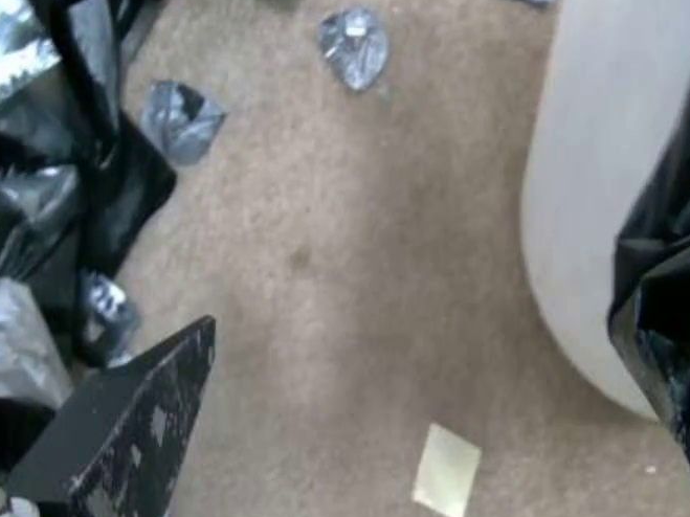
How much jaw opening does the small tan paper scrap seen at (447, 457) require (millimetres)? 37
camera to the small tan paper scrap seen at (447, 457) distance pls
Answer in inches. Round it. 13
